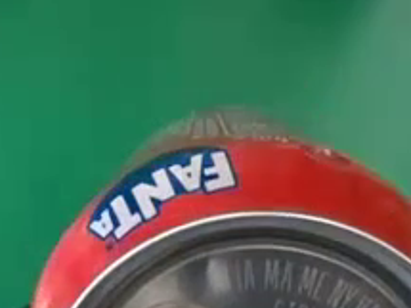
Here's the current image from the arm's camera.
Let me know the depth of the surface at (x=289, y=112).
318mm, roughly.

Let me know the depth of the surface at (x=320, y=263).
73mm, roughly.

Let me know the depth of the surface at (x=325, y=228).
72mm, roughly.

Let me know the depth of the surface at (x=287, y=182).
77mm, roughly.

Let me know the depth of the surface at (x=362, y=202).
78mm, roughly.

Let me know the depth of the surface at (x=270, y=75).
321mm, roughly.

